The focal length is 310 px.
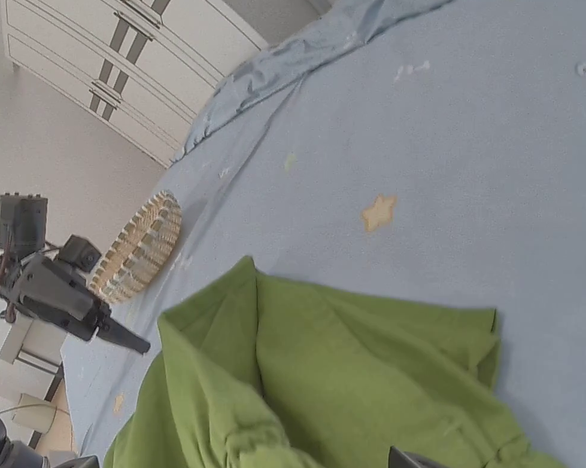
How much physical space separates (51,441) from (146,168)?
2917 mm

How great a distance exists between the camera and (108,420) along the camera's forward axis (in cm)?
34.2

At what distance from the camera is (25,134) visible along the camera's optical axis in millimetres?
2327

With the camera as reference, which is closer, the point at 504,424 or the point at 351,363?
the point at 504,424

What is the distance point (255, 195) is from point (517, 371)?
39.0 centimetres

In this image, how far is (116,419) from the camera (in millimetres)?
329

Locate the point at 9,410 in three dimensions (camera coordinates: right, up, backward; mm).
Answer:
(-2867, -1666, -1957)

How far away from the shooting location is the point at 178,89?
5.574 ft

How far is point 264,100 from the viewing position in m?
0.823

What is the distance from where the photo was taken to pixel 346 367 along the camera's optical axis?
0.158 meters

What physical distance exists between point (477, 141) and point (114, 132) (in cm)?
303.8

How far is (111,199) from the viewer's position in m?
2.601

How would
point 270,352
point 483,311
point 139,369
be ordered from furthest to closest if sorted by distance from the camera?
point 139,369, point 270,352, point 483,311

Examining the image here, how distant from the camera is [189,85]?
164.9cm

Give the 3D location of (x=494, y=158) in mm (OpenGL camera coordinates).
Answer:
(150, 61, -219)

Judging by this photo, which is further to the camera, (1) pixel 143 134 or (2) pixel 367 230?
(1) pixel 143 134

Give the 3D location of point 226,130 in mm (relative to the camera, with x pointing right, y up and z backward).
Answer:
(-191, 317, -927)

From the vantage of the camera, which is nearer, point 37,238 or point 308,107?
point 37,238

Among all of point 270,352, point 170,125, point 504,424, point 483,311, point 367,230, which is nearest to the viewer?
point 504,424

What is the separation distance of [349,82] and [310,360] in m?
0.466

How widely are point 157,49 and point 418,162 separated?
5.609ft

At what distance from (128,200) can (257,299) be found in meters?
2.837

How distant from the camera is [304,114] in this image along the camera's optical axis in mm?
543
